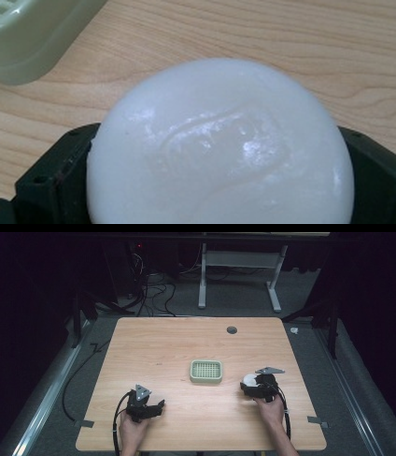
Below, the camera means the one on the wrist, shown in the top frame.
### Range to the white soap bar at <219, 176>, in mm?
69 mm

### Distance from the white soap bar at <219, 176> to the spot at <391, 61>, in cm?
12.3 cm

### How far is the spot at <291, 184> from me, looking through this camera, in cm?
6.9 cm

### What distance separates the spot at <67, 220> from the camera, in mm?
68 mm

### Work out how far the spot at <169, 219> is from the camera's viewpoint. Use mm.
66 mm

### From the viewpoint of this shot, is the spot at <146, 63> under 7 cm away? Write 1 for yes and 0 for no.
0

